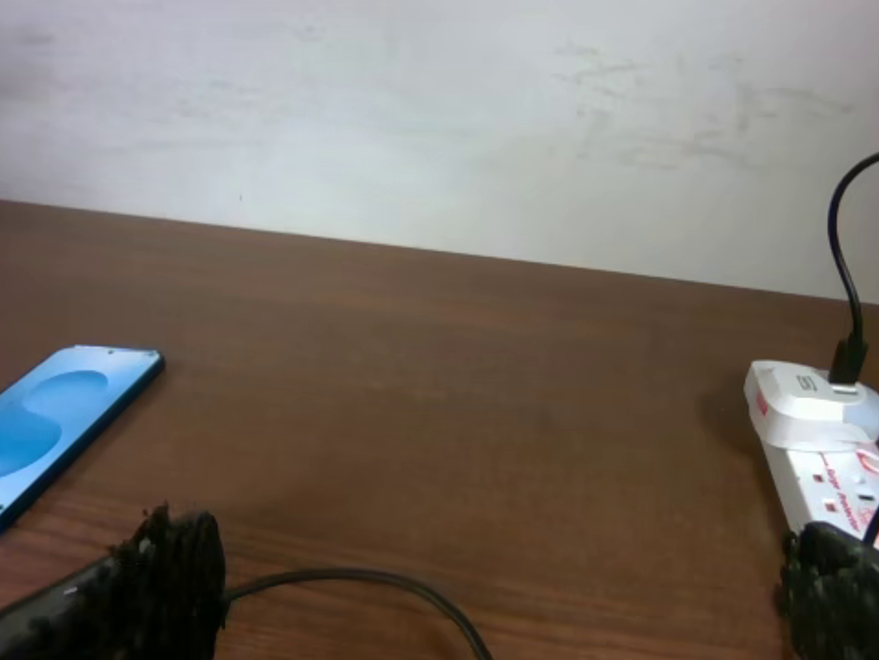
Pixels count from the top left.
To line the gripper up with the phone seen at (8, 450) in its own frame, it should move 27.9 centimeters to the left and 12.4 centimeters down.
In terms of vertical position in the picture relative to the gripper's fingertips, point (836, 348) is further up.
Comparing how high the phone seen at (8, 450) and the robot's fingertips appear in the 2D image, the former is higher.
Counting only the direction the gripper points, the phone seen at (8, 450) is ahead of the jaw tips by 19.3 centimeters.
